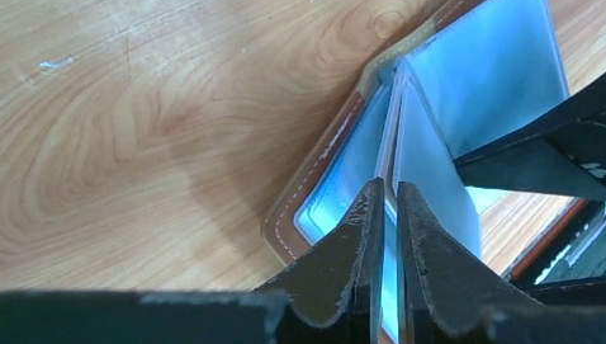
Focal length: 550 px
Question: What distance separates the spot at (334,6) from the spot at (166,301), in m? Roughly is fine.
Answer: Around 0.15m.

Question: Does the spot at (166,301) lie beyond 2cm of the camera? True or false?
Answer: true

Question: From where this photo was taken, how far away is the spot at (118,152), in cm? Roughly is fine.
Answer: It's 15cm away.

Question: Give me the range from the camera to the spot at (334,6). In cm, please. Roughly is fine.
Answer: I'd say 18cm.

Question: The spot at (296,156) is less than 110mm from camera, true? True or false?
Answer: false

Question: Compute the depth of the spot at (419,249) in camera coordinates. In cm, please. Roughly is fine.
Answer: Somewhere near 10cm.

